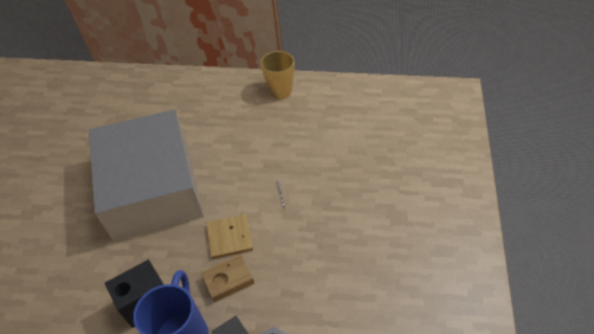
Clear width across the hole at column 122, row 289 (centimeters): 2.1
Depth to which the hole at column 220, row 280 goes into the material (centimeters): 0.8
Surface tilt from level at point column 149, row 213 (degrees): 90
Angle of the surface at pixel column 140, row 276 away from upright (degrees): 90
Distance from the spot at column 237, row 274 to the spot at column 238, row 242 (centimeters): 6.0
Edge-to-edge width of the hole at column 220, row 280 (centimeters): 2.3
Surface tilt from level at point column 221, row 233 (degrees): 0
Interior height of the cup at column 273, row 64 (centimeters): 6.9
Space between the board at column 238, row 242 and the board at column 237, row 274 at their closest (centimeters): 1.1
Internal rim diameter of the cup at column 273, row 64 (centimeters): 5.6
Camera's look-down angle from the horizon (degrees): 49
